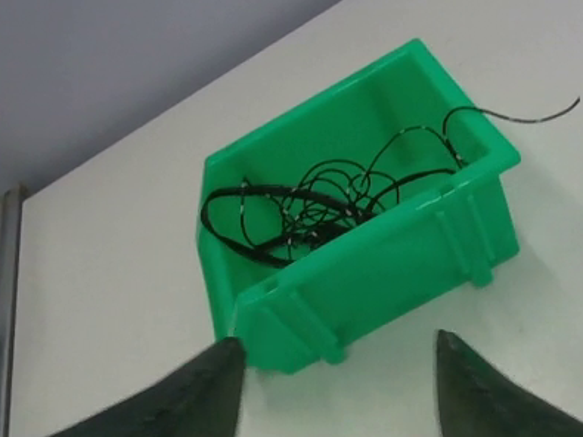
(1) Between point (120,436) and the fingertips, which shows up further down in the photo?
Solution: Point (120,436).
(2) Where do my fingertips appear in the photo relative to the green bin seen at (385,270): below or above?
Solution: Below.
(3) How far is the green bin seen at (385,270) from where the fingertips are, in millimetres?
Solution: 137 mm.
